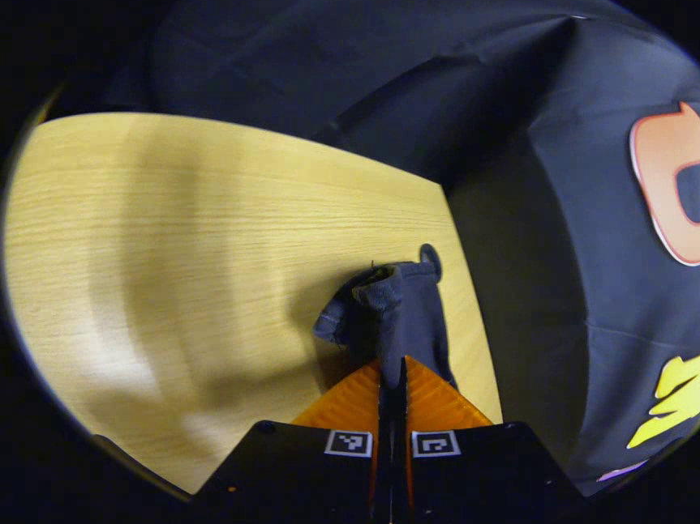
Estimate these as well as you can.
As seen in the photo, which lies farther from the camera: the surface at (260, 398) or the surface at (577, 246)?
surface at (577, 246)
Is the surface at (521, 274) less than 680 millimetres from the camera?
yes
What is the depth value of the surface at (367, 257)? Give it in mm.
240
Could you estimate how far the surface at (299, 332) is from the camera? Give it in mm.
171
From the camera, how far is the surface at (328, 227)? Give it in mm.
219
camera to the surface at (412, 300) distance pls
Give it in mm.
228
